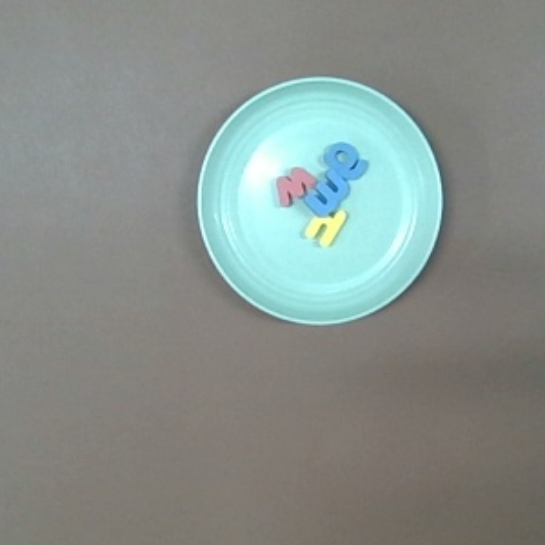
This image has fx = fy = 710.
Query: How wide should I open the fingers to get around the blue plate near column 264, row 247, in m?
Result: Probably around 0.199 meters.
